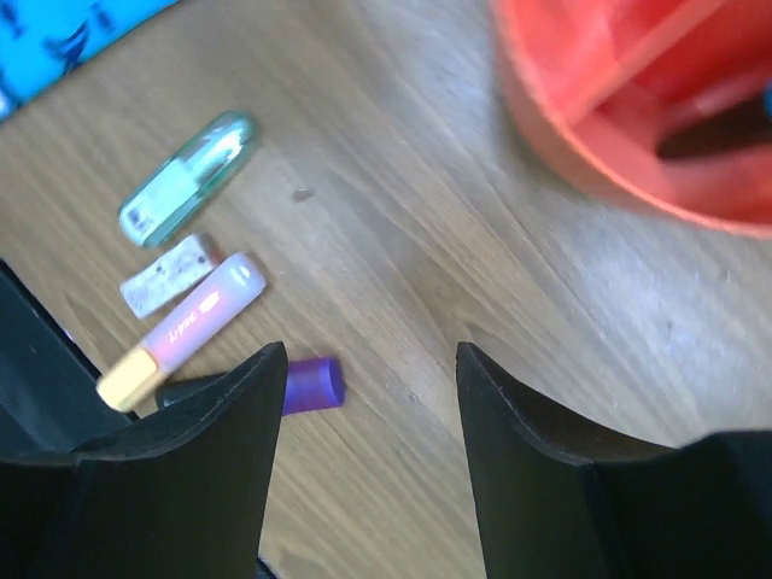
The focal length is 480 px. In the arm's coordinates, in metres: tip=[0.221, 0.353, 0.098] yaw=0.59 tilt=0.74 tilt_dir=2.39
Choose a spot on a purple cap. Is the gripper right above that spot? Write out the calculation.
Purple cap: at (315, 380)
Going straight down, the gripper lands at: (411, 306)
Offset right in the image ≈ -0.045 m
Offset up in the image ≈ -0.035 m
Image right, in the arm's axes = (cos(yaw), sin(yaw)) = (cos(0.59), sin(0.59)) = (0.831, 0.556)
Image up, in the arm's axes = (-sin(yaw), cos(yaw)) = (-0.556, 0.831)
Move = offset right × image right + offset up × image up = -0.045 × (0.831, 0.556) + (-0.035) × (-0.556, 0.831) = (-0.018, -0.054) m
Goal = tip + move = (0.221, 0.353) + (-0.018, -0.054) = (0.203, 0.299) m
Distance to move = √((-0.018)² + (-0.054)²) = 0.057 m
Lined up (within 0.02 m)? 0.057 ≥ 0.02, so no
